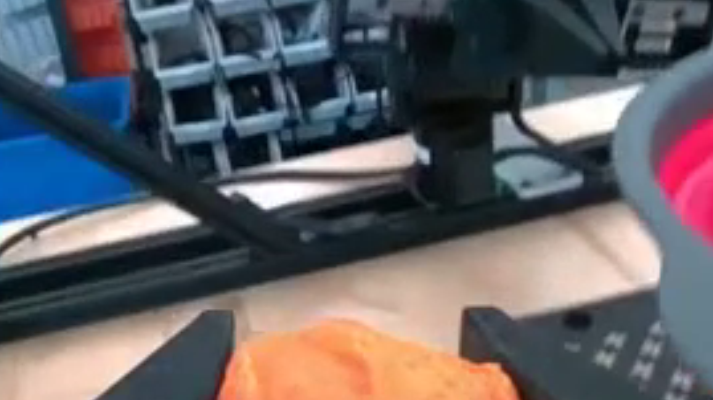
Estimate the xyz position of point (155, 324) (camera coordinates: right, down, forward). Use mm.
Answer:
(-133, 82, 551)

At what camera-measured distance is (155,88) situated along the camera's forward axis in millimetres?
2174

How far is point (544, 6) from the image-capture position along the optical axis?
14.07 inches

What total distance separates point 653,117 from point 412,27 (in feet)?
0.63

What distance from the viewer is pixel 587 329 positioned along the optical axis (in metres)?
0.51

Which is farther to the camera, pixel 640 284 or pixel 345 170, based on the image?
pixel 345 170

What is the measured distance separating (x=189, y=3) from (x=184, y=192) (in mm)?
1578

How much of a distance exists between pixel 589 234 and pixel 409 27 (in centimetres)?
25.8

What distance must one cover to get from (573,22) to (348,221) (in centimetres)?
28.2

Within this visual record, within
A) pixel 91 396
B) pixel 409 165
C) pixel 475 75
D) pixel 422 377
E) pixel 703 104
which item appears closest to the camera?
pixel 422 377

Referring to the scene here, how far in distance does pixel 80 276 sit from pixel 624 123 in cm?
44.5

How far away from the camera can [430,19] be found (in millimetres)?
404

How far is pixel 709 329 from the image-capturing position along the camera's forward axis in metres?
0.16

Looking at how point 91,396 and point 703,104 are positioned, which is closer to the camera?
point 703,104

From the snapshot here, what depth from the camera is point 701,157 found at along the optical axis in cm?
26.0

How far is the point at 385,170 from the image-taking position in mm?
673

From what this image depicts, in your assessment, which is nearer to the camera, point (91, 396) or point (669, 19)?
point (669, 19)

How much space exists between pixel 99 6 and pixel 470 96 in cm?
206.9

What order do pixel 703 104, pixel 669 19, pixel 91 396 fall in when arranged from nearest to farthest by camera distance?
1. pixel 703 104
2. pixel 669 19
3. pixel 91 396

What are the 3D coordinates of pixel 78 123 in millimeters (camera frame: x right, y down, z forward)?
(-167, -46, 497)

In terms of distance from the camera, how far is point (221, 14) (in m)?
2.04

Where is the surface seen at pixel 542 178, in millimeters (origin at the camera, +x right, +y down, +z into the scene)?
(130, -15, 628)

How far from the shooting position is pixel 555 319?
20.43 inches
